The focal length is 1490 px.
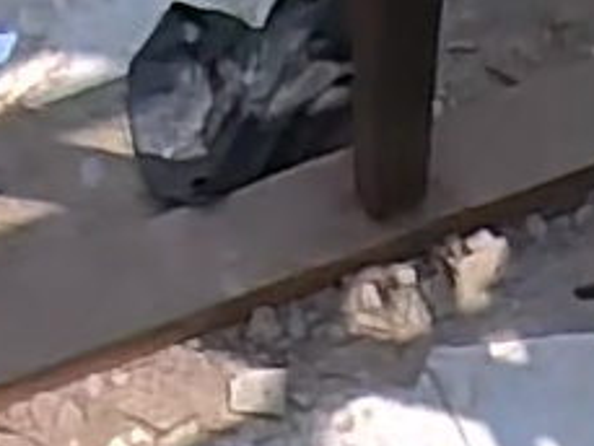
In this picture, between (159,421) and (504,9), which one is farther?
(504,9)

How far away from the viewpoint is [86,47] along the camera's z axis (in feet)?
5.621

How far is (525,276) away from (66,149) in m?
0.525

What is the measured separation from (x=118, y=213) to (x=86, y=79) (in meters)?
0.186

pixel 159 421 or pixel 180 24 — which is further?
pixel 180 24

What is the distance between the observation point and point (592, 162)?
163.8cm

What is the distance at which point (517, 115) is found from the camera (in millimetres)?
1673

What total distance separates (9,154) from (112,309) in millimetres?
245

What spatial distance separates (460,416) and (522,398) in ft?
0.222

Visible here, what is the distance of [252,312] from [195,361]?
79 mm

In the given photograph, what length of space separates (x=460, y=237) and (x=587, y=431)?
243 millimetres

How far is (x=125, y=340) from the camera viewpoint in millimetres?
1522

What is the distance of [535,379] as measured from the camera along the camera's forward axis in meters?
1.517

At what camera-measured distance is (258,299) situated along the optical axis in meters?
1.532

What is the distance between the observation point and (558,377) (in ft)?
4.975

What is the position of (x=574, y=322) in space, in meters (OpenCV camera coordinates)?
(0.288, 0.104, 1.543)

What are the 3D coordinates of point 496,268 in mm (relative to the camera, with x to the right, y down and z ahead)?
(211, 48, 1572)

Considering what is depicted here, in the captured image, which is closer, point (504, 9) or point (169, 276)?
point (169, 276)

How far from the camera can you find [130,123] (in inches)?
65.82

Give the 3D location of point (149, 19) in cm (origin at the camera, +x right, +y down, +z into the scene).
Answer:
(-17.0, -23.4, 172.7)

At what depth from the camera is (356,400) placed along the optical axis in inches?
59.16
